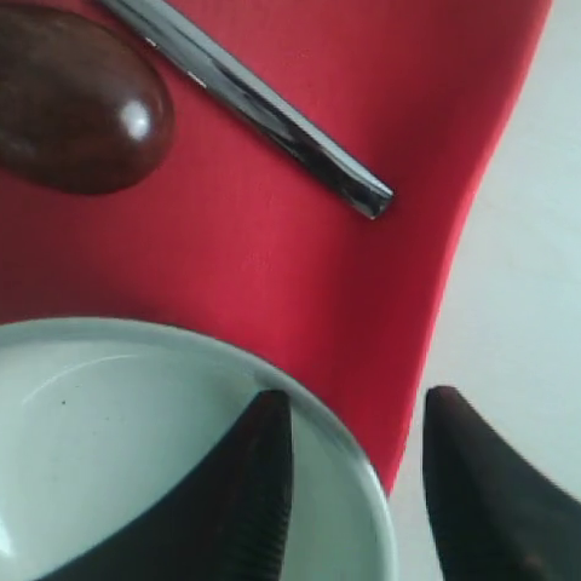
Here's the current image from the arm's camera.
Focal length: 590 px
Input: If I flick the pale greenish-white bowl near 109,460 sideways toward whichever left-or-right border of the image is farthest, does it go left or right?
a: left b: right
Output: b
Input: Compared with the right side of the image, does the left side show more or less of the pale greenish-white bowl near 109,460?
a: less b: more
Output: b
